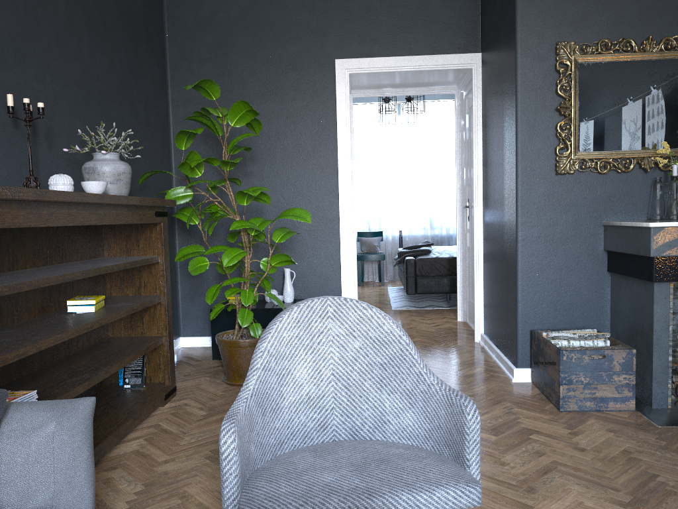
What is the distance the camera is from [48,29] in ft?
9.81

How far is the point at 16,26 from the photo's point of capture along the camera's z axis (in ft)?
8.93

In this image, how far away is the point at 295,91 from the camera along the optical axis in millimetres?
4693

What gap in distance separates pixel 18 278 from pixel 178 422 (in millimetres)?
1187

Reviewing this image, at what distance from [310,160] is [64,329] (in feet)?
8.93

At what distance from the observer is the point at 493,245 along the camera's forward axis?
4.26 m

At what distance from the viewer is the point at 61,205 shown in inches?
89.7

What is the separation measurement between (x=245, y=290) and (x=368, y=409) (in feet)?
6.92

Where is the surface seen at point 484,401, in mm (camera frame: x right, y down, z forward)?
(808, 763, 3249)

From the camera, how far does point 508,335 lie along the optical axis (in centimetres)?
384

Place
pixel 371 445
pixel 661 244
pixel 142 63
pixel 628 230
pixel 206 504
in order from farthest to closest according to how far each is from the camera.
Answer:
1. pixel 142 63
2. pixel 628 230
3. pixel 661 244
4. pixel 206 504
5. pixel 371 445

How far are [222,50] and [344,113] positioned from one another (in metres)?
1.10

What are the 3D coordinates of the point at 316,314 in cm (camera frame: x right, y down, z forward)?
(-6, 15, 169)

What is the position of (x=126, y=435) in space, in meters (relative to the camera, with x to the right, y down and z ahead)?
(-1.02, 0.82, 2.81)

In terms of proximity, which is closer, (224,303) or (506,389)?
(506,389)

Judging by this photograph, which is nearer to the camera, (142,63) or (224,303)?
(142,63)

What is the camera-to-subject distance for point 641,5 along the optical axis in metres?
3.42

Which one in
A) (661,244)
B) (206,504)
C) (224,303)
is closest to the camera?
(206,504)

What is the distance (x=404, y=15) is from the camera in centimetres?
460

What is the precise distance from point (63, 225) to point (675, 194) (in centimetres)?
315

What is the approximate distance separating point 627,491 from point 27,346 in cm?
225

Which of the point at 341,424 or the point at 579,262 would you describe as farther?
the point at 579,262

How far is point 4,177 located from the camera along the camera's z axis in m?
2.61
